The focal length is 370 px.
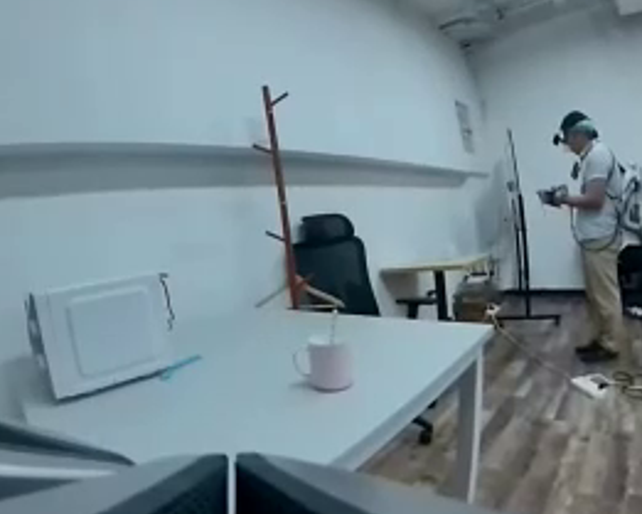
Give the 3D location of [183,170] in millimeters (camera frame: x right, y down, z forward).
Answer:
(-584, -383, 1513)

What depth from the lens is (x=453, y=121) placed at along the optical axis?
3.695m

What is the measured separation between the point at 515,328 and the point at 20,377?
140.59 inches

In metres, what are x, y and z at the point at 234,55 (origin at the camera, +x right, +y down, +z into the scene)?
(-0.372, -0.969, 1.623)

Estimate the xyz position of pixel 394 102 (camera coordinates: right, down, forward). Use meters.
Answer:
(0.584, -1.160, 2.766)

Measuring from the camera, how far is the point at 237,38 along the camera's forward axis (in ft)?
5.378

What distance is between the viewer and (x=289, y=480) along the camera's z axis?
8.9cm

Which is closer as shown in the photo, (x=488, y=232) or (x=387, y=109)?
(x=387, y=109)

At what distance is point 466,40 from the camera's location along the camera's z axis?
4.158 metres

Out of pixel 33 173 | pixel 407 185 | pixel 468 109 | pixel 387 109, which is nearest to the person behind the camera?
pixel 33 173

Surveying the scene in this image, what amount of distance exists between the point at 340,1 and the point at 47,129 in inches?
87.66

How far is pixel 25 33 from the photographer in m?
0.914

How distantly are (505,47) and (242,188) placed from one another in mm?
4076

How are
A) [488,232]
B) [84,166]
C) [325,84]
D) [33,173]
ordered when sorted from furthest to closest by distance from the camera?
[488,232]
[325,84]
[84,166]
[33,173]

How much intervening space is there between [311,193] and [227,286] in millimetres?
799

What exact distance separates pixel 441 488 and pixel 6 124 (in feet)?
6.804

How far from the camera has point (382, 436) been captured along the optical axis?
1.805 ft

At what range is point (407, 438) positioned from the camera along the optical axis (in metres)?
1.730

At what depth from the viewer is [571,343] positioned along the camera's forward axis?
2.681m

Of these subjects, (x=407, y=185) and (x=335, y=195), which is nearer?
(x=335, y=195)

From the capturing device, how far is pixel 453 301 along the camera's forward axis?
11.801 ft

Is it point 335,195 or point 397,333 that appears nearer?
point 397,333

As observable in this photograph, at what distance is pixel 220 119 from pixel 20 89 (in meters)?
0.819
